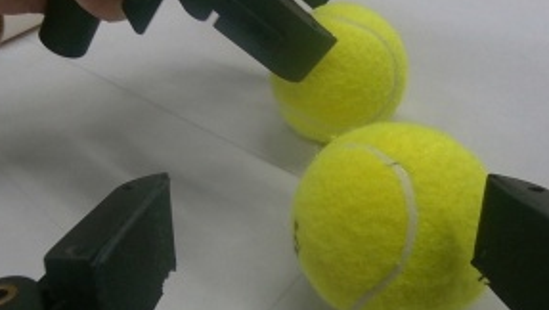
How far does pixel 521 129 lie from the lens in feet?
0.69

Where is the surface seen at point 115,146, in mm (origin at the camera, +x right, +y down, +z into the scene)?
(-94, -5, 249)

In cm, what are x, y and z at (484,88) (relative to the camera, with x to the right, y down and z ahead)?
(12.1, -3.8, 23.7)

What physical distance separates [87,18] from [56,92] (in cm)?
11.2

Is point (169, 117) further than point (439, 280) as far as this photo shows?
Yes

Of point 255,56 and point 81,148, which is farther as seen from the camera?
point 81,148

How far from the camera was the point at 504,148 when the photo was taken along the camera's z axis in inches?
7.92

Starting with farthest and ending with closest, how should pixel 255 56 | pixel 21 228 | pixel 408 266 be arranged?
pixel 21 228 > pixel 255 56 > pixel 408 266

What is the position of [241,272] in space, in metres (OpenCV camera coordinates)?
(-0.014, 0.049, 0.171)

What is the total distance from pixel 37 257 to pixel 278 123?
0.14 metres

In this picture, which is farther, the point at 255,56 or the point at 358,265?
the point at 255,56

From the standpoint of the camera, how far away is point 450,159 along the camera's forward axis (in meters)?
0.12

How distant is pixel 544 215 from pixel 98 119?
0.858 ft

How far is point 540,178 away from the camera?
18.3 centimetres

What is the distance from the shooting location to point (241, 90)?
27.3cm

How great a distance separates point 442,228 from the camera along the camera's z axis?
0.11 metres

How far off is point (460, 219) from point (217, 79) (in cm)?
21.0

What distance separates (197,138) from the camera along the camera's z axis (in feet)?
0.80

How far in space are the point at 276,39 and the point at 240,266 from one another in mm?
93

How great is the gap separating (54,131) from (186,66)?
3.87 inches

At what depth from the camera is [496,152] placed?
200mm

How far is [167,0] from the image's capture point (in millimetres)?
401

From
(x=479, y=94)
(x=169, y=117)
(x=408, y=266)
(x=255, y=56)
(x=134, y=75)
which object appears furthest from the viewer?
(x=134, y=75)
